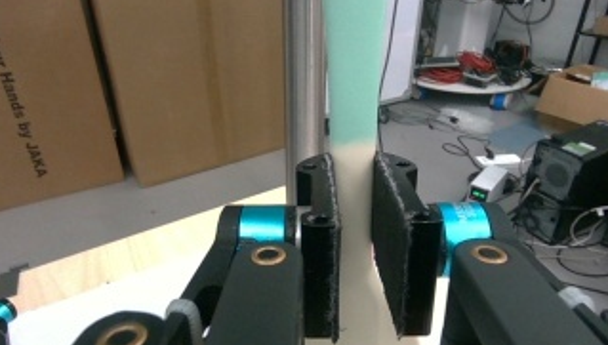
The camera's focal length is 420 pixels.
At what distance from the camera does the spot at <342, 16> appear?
Approximately 8.6 centimetres.
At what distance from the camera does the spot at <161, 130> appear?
Approximately 172.9 centimetres.
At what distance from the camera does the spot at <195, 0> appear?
Approximately 159.5 centimetres.
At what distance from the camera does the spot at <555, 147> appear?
Approximately 138.1 centimetres.
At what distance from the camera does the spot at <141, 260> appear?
Approximately 49.6 centimetres.
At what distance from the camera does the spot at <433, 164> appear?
Approximately 201.0 centimetres.
